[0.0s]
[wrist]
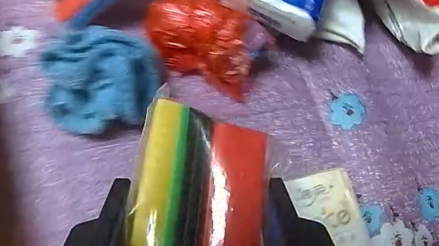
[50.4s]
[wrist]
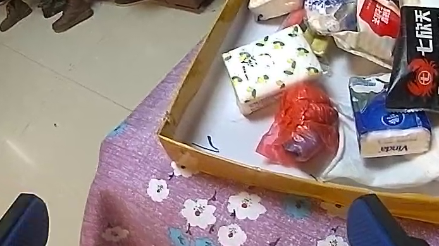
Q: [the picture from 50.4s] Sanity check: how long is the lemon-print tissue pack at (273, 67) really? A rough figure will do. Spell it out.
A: eight centimetres
